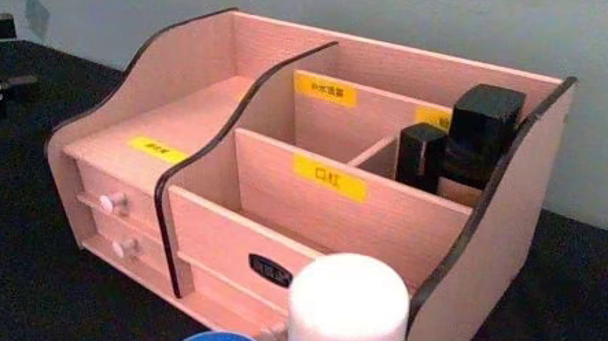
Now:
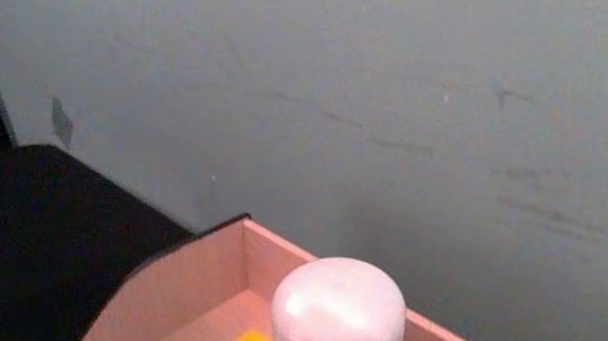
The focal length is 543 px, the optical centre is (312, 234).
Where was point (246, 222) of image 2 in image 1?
[235, 12]
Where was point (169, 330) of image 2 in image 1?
[183, 94]
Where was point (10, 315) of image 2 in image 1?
[29, 142]
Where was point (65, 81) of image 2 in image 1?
out of view
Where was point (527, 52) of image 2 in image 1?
out of view
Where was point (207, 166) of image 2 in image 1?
[186, 18]
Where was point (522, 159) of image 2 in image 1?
out of view
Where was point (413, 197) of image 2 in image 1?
out of view
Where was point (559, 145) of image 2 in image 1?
out of view
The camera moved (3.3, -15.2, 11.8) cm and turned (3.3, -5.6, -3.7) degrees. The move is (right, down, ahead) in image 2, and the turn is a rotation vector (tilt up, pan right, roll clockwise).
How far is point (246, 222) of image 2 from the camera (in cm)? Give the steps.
Same point in image 1: (235, 12)
Lens distortion: small
Corrected for the turn = (235, 12) rotated by (-3.3, 5.6, 3.7) degrees = (303, 47)
Shift in y = 47 - 222 = -175 px
Pixels from centre = 47 - 234 = -187 px
Depth = (focal length · move down - pixels from centre · move ahead) / shift = (543 · (-15.2) - (-187) · 11.8) / (-175) = (-8253.6 - (-2206.6)) / (-175) = -6047 / (-175) = 34.6 cm
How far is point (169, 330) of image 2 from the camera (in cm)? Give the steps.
Same point in image 1: (183, 94)
Lens distortion: small
Corrected for the turn = (183, 94) rotated by (-3.3, 5.6, 3.7) degrees = (247, 123)
Shift in y = 123 - 330 = -207 px
Pixels from centre = 123 - 234 = -111 px
Depth = (focal length · move down - pixels from centre · move ahead) / shift = (543 · (-15.2) - (-111) · 11.8) / (-207) = (-8253.6 - (-1309.8)) / (-207) = -6943.8 / (-207) = 33.5 cm
